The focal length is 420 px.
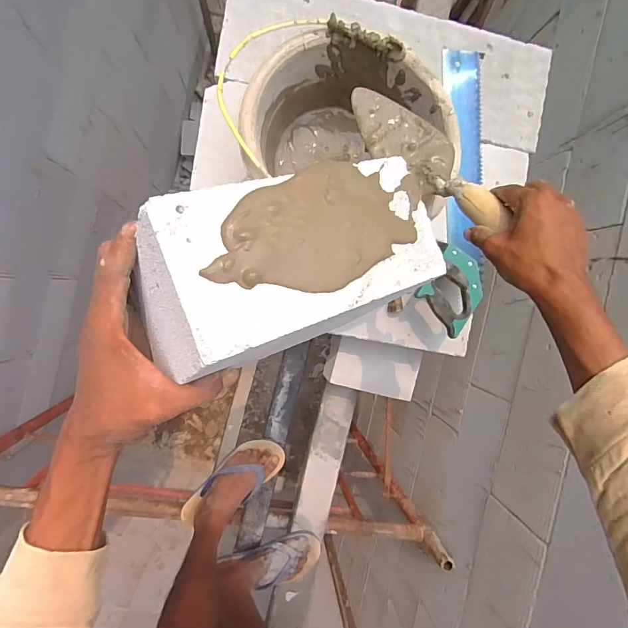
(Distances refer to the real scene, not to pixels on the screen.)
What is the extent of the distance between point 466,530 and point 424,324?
0.561 m

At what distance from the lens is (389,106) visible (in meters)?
0.515

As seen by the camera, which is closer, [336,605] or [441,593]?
[441,593]

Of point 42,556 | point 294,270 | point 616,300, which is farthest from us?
point 616,300

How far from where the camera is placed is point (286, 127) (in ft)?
2.159

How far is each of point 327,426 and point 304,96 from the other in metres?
0.767

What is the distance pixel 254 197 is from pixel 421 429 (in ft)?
4.337

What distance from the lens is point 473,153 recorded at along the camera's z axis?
0.776 metres

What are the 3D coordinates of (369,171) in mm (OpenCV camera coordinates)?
(41, -106, 306)

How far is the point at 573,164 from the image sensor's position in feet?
3.132

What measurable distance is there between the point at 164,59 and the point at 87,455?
2.337 m

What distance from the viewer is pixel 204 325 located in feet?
0.764

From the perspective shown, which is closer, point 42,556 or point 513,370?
point 42,556

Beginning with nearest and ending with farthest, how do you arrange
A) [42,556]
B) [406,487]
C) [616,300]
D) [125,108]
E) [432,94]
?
[42,556], [432,94], [616,300], [406,487], [125,108]

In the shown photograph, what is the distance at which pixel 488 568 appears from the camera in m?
0.928

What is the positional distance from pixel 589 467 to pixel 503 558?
72.6 cm

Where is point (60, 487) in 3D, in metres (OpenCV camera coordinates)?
(-0.175, 0.120, 0.298)

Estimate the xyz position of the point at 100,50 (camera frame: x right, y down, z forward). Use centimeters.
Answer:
(-74.6, -92.4, 147.0)

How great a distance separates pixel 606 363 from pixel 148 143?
220.4 centimetres

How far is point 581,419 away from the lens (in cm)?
31.7

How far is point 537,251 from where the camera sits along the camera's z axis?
356mm

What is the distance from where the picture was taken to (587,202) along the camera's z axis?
2.881 ft

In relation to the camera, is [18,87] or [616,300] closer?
[616,300]
